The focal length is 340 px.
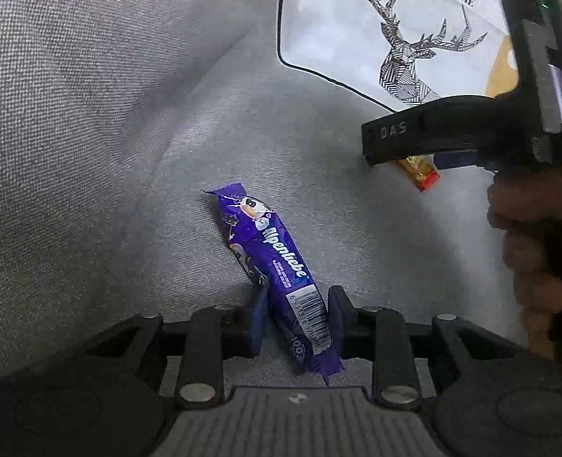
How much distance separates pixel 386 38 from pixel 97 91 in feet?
1.209

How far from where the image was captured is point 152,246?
17.8 cm

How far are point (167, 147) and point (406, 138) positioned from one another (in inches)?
5.74

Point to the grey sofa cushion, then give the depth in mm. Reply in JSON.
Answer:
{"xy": [80, 87], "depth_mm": 103}

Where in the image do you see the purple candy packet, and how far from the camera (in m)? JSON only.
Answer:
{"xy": [271, 271], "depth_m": 0.154}

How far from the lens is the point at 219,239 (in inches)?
7.62

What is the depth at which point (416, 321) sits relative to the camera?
0.669 feet

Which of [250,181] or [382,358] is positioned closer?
[382,358]

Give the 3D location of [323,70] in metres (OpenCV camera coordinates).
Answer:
(0.041, -0.156, 0.314)

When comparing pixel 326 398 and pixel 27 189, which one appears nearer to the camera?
pixel 326 398

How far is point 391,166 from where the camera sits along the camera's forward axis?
0.272 meters

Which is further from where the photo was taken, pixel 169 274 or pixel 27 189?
pixel 169 274

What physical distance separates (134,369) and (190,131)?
0.183m

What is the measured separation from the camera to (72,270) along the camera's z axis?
13.0cm

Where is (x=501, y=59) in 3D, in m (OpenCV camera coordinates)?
(0.303, -0.230, 0.358)

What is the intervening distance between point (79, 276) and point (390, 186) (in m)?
0.223

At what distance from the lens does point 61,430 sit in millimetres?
44

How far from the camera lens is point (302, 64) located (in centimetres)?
30.7

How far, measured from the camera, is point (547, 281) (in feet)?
0.442
